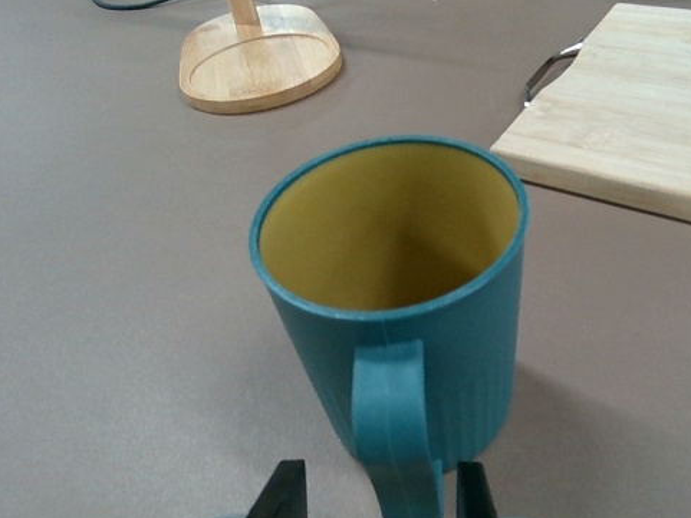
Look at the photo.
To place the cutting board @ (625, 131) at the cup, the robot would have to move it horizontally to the left in the image.
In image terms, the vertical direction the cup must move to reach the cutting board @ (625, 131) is up.
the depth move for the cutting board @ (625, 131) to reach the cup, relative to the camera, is closer
